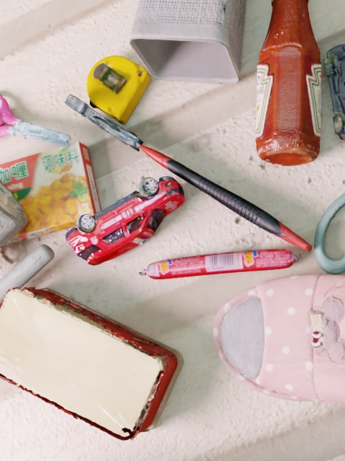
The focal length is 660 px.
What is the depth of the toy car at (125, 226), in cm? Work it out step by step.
Opposite edges: (74, 252), (182, 188)
Real size ~ 11.9 cm
Apparent size = sqrt((182 - 74)**2 + (252 - 188)**2) = 126 px
Depth = focal length * real size / apparent size = 660 * 11.9 / 126 = 62.3 cm
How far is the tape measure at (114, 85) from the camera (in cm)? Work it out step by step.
Opposite edges: (130, 59), (100, 110)
Real size ~ 5.8 cm
Apparent size = sqrt((130 - 100)**2 + (110 - 59)**2) = 59 px
Depth = focal length * real size / apparent size = 660 * 5.8 / 59 = 64.9 cm
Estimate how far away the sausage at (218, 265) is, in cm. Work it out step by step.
Opposite edges: (143, 270), (298, 256)
Real size ~ 14.7 cm
Apparent size = sqrt((298 - 143)**2 + (270 - 256)**2) = 156 px
Depth = focal length * real size / apparent size = 660 * 14.7 / 156 = 62.2 cm
